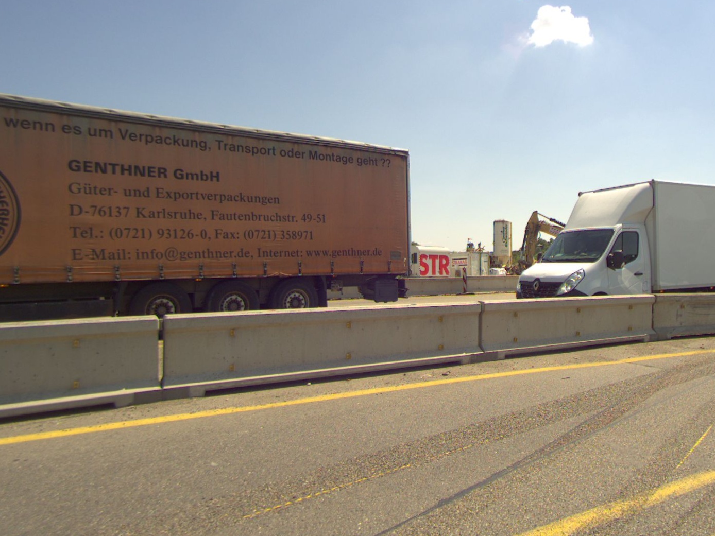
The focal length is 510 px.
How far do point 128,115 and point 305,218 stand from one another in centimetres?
373

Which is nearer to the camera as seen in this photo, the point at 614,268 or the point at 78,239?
the point at 78,239

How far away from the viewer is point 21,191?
8783 millimetres

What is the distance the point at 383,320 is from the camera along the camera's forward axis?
6.39 meters

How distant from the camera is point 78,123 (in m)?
9.16

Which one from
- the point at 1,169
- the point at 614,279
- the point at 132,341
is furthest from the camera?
the point at 614,279

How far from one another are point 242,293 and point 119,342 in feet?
18.1

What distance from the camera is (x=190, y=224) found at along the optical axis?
395 inches

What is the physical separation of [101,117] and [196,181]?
182cm

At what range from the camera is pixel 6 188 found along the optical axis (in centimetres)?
871

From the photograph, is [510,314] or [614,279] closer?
[510,314]

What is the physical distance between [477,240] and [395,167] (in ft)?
111

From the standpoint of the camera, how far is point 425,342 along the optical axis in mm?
6655

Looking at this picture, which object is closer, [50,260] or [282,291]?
[50,260]

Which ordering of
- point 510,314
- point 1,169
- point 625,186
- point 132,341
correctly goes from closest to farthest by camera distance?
point 132,341, point 510,314, point 1,169, point 625,186

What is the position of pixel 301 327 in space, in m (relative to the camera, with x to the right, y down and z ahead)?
(-0.63, 0.64, 5.88)

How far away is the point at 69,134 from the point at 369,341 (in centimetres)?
649

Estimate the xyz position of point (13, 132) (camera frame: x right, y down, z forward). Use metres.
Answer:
(-5.43, -2.08, 8.72)

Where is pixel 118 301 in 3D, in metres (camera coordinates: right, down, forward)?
(-4.19, 0.56, 9.53)

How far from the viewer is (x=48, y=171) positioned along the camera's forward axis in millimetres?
8924

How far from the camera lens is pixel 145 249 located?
9650mm

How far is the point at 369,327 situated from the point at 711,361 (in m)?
4.76

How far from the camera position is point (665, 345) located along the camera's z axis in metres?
7.69
